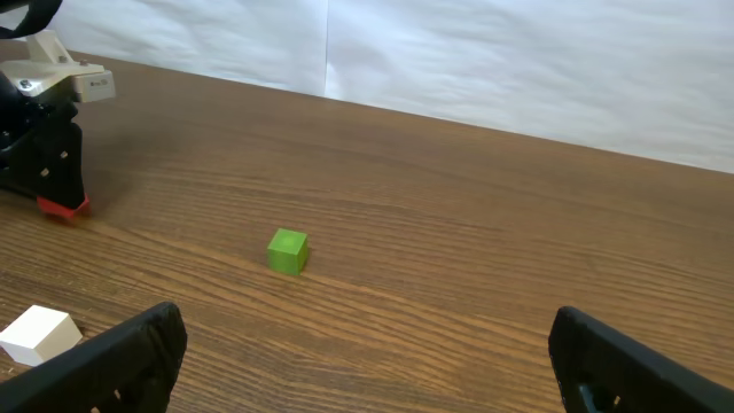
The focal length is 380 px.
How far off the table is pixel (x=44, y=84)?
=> 11.9 cm
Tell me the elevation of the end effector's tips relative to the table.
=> 16.3 cm
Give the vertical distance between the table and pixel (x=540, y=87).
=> 8.0 cm
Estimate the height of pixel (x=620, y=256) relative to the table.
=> 0.0 cm
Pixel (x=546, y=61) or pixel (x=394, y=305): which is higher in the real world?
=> Pixel (x=546, y=61)
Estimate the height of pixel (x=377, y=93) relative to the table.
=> 2.5 cm
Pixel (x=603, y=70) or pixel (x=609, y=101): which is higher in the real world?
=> Pixel (x=603, y=70)
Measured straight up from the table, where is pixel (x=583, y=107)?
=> 6.2 cm
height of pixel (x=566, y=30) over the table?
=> 16.1 cm
